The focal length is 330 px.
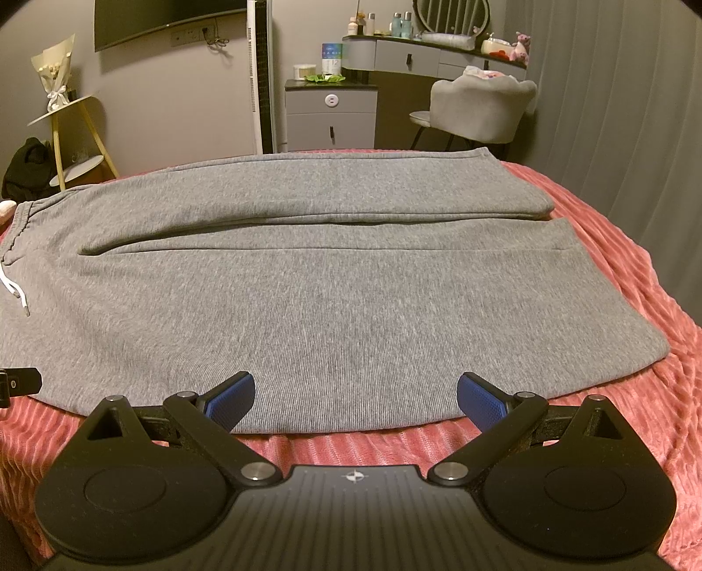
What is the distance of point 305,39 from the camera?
128.1 centimetres

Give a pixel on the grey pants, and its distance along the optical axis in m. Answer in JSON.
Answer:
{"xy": [307, 281], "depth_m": 0.265}

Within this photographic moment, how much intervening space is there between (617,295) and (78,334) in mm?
519

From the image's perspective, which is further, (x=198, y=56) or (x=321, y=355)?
(x=198, y=56)

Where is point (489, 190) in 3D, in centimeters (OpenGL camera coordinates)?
(18.7, 15.4, -42.1)

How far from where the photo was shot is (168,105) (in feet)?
4.683

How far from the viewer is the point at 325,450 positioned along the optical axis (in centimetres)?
17.0

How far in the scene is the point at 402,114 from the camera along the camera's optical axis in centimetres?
134.2

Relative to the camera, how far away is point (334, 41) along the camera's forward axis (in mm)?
1303

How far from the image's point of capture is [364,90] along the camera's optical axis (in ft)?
3.952

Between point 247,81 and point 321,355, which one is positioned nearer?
point 321,355

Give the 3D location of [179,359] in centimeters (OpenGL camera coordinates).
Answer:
(-12.0, -4.1, -19.5)

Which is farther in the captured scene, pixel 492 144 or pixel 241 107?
pixel 241 107

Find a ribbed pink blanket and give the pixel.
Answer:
[636, 395]

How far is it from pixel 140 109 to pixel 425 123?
1.642 metres

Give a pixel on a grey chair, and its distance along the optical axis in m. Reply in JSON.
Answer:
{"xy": [478, 110], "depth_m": 1.084}

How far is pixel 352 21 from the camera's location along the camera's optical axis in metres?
1.216

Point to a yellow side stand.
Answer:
(56, 146)

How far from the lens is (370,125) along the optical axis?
1.309 m

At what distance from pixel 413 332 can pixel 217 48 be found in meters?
1.931

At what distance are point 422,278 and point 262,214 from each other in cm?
17.6

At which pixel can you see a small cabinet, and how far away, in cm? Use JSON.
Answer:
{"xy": [331, 114], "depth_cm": 125.8}
